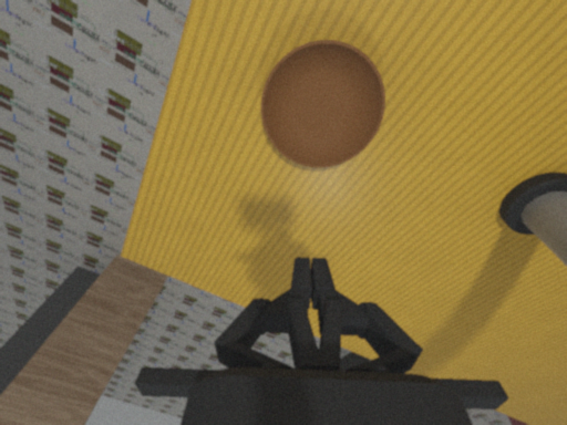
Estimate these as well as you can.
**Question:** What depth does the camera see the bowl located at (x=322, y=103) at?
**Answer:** About 0.312 meters

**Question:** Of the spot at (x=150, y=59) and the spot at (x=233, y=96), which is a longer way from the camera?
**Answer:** The spot at (x=150, y=59)

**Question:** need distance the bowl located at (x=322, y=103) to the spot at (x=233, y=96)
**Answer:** About 0.107 meters

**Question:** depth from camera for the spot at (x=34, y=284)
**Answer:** About 2.061 meters

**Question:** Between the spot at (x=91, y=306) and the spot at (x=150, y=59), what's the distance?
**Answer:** About 1.316 meters

